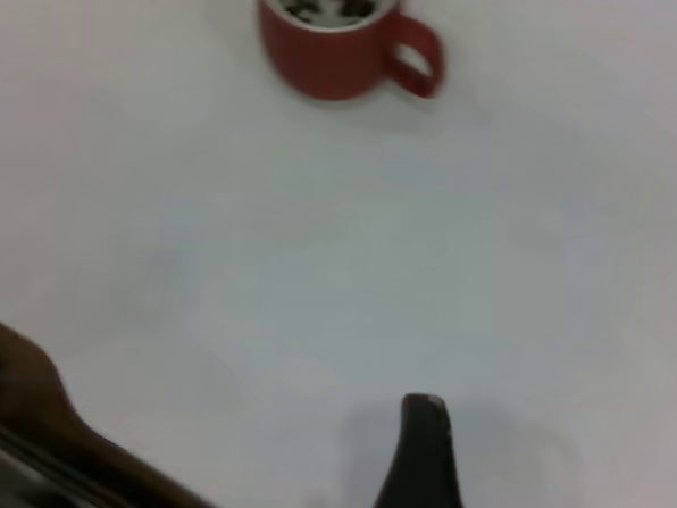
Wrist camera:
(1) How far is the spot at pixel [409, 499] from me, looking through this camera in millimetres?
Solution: 92 millimeters
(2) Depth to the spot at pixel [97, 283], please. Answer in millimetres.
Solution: 435 millimeters
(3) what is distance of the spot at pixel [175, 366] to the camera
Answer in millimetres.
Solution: 426 millimeters
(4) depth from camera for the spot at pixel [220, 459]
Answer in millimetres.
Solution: 416 millimeters
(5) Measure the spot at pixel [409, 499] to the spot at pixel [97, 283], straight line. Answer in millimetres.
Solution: 379 millimeters
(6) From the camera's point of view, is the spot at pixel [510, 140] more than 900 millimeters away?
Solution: no
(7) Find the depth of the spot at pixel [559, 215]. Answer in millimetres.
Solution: 455 millimeters
